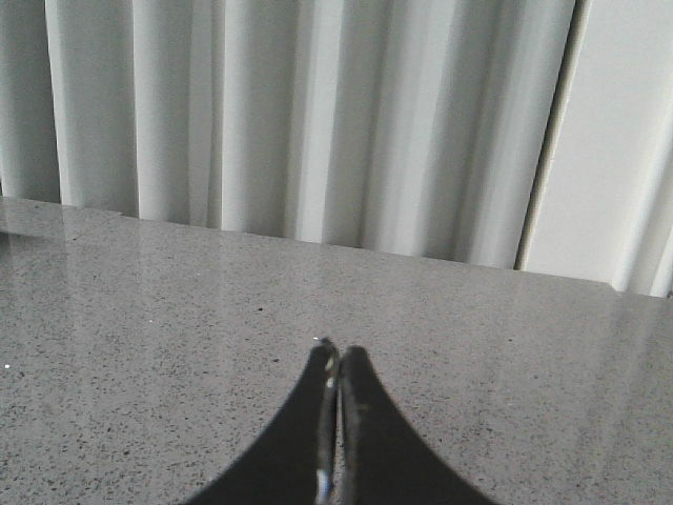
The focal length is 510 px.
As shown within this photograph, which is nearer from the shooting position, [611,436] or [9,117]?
[611,436]

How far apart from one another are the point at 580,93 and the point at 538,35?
0.274ft

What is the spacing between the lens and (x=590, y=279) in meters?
0.69

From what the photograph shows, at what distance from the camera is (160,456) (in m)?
0.33

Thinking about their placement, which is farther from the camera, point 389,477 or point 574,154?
point 574,154

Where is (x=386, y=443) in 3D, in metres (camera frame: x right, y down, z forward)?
(0.007, 0.029, 0.075)

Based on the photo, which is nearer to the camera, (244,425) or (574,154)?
(244,425)

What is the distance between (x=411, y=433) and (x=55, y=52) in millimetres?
792

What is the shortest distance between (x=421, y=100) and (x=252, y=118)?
0.23m

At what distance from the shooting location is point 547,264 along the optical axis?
0.69 meters

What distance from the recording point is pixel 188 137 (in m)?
0.74

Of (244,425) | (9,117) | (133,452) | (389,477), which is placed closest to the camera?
(389,477)

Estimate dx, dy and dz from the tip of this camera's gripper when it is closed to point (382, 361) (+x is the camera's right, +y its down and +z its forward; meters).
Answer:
(0.037, 0.076, 0.343)

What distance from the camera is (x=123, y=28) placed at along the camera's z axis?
716 mm

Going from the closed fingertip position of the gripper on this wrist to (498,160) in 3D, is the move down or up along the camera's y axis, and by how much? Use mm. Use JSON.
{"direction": "up", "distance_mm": 136}

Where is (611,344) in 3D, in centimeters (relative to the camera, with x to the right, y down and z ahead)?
(27.9, 10.6, 53.4)

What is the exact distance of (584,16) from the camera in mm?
587

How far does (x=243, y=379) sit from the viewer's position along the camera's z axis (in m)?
0.42

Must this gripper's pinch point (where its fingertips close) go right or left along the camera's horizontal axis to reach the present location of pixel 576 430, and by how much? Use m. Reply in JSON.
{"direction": "right", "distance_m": 0.181}

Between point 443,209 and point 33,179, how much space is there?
0.61m

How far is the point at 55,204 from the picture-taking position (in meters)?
0.77

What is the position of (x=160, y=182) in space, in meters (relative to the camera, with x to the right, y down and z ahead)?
(-0.260, -0.085, 0.746)

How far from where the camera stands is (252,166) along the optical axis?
28.40 inches

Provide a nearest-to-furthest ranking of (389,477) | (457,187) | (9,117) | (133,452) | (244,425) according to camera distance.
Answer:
(389,477), (133,452), (244,425), (457,187), (9,117)

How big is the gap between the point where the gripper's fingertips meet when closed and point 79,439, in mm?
299

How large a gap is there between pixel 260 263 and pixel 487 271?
0.30m

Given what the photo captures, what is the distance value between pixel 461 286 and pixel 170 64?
1.577ft
